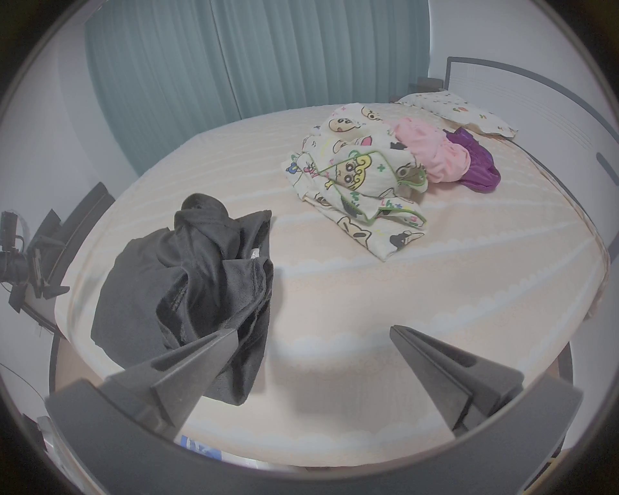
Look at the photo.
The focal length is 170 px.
point 177,193 vs point 340,250 farther	point 177,193
point 254,129 to point 311,214 dist	67.2 cm
how much farther point 240,184 is than point 311,214	8.0 cm
greater camera distance (point 434,168, point 254,129)	point 254,129
